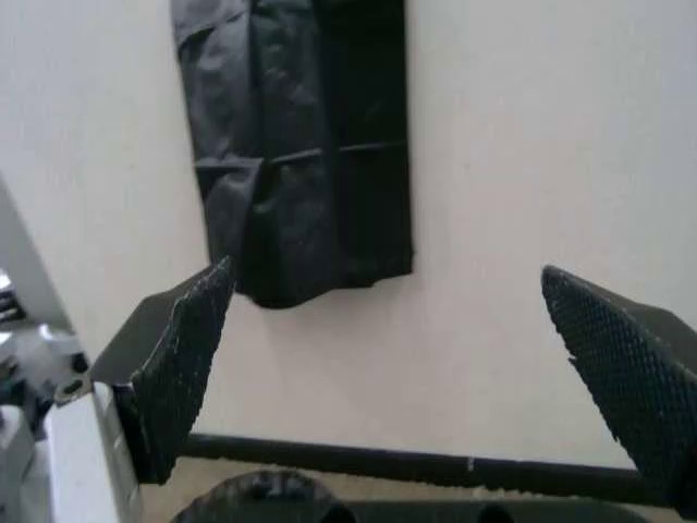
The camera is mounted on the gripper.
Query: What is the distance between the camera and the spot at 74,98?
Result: Close to 0.528 m.
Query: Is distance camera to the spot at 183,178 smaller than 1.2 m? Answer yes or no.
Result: yes
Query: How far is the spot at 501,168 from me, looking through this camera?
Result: The depth is 0.427 m.
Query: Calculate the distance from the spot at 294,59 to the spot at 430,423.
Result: My estimate is 0.480 m.
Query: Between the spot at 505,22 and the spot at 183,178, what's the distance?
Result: That's roughly 0.461 m.
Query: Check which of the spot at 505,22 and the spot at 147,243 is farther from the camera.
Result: The spot at 147,243 is further.
